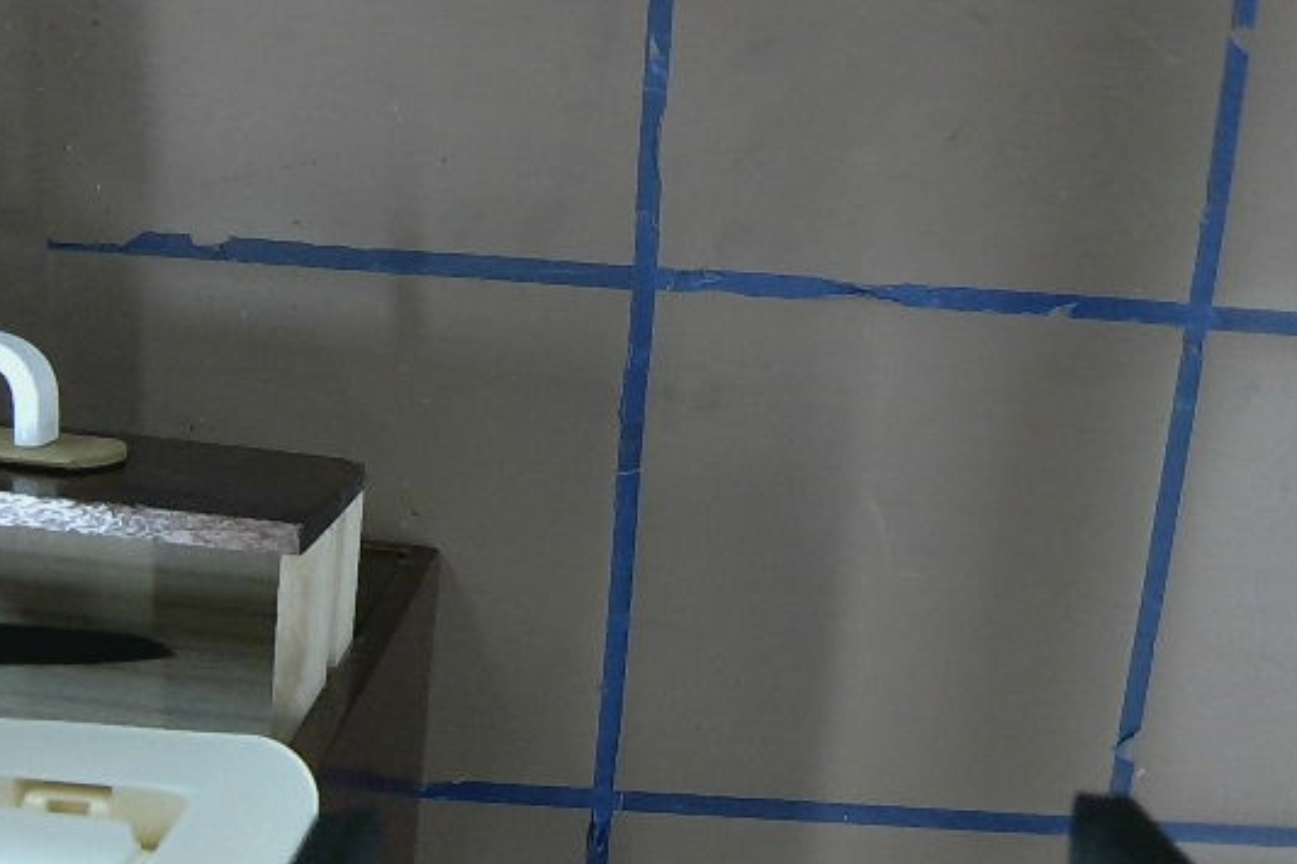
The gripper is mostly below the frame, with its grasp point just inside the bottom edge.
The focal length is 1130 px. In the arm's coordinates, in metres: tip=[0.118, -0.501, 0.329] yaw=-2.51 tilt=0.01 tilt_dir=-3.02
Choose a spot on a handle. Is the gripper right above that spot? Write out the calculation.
Handle: at (13, 356)
Going straight down, the gripper lands at: (653, 462)
Error right in the picture ≈ -0.208 m
Error up in the picture ≈ 0.058 m
Picture right, in the arm's axes = (cos(yaw), sin(yaw)) = (cos(-2.51), sin(-2.51)) = (-0.807, -0.590)
Picture up, in the arm's axes = (-sin(yaw), cos(yaw)) = (0.590, -0.807)
Move = error right * picture right + error up * picture up = -0.208 * (-0.807, -0.590) + 0.058 * (0.590, -0.807) = (0.202, 0.076) m
Target = tip + move = (0.118, -0.501) + (0.202, 0.076) = (0.320, -0.425) m
Distance to move = sqrt(0.202^2 + 0.076^2) = 0.216 m
Lined up (within 0.02 m)? 0.216 >= 0.02, so no
